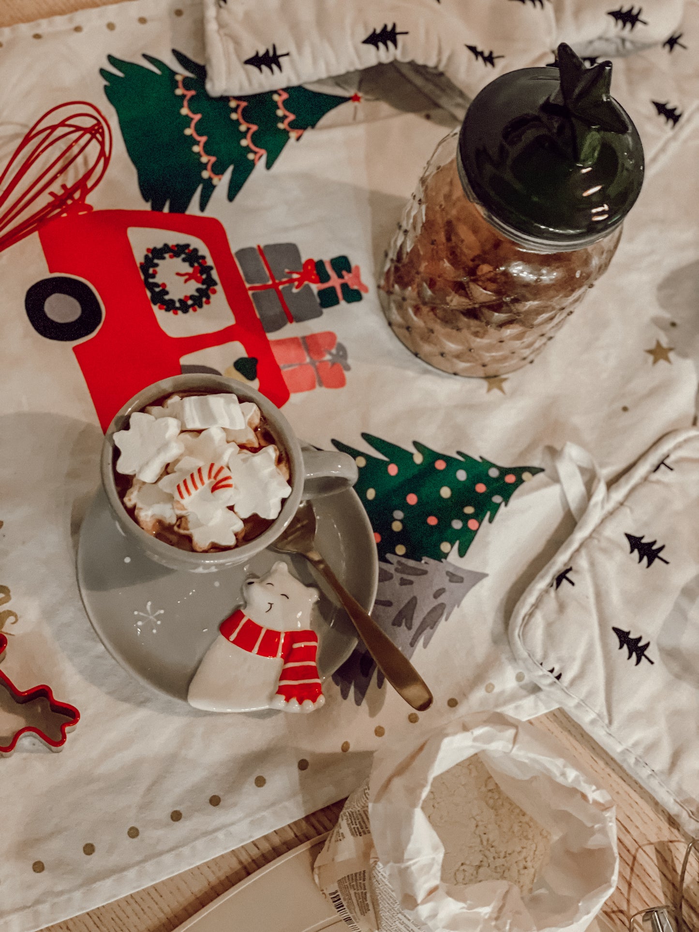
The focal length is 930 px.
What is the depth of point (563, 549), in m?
0.544
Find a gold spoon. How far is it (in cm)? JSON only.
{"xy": [356, 613], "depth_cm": 47.9}
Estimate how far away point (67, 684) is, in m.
0.485
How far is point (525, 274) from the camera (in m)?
0.478
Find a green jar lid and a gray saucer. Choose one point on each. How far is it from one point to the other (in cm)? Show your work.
Green jar lid: at (551, 154), depth ≈ 41.1 cm
Gray saucer: at (200, 603), depth ≈ 47.9 cm
Offset in the image plane ≈ 26.8 cm
Depth offset = 47.9 - 41.1 = 6.8 cm
Straight-line distance = √(offset in the image plane² + depth offset²) = √(26.8² + 6.8²) = 27.6 cm
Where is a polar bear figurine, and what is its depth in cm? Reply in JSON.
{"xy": [264, 651], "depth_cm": 47.1}
